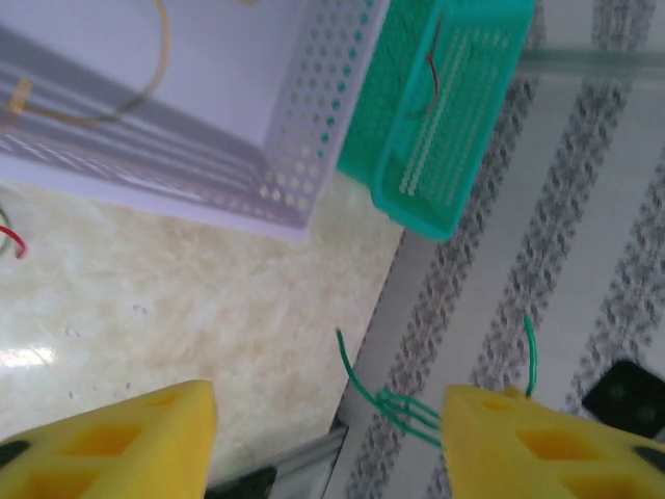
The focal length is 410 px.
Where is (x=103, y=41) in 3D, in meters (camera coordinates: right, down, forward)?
(-0.138, -0.131, 0.250)

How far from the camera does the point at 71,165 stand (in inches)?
7.84

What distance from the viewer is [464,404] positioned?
80 mm

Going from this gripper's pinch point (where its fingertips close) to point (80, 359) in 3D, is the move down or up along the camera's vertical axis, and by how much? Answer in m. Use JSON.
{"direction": "down", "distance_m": 0.046}

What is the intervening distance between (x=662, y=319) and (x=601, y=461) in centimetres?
65.5

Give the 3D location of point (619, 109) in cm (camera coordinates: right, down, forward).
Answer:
(45.4, -22.1, 62.3)

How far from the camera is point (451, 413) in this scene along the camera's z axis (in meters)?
0.088

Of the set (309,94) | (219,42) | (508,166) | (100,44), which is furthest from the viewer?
(508,166)

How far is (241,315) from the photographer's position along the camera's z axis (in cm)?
43.5

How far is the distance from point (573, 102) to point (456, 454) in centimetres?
74.4

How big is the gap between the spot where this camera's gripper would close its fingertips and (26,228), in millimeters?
249

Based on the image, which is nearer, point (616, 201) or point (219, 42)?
point (219, 42)

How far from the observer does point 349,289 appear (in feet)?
1.990

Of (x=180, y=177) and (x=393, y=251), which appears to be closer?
(x=180, y=177)

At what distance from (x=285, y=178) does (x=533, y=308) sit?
19.19 inches

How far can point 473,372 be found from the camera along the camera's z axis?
2.214 ft

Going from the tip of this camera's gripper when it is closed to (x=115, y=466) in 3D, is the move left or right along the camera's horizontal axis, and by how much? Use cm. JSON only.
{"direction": "left", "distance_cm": 3.1}

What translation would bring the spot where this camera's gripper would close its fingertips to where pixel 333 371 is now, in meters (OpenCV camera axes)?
(0.011, 0.154, 0.556)

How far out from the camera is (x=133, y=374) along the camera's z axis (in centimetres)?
34.9

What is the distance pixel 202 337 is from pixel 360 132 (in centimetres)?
25.3

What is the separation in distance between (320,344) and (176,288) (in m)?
0.281

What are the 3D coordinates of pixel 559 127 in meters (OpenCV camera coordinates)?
(0.384, -0.206, 0.665)

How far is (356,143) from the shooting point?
15.77 inches

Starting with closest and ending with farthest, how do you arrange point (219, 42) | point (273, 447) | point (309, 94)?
point (219, 42)
point (309, 94)
point (273, 447)

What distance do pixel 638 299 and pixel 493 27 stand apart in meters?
0.436

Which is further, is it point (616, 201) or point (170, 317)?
point (616, 201)

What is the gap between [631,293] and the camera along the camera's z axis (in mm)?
581
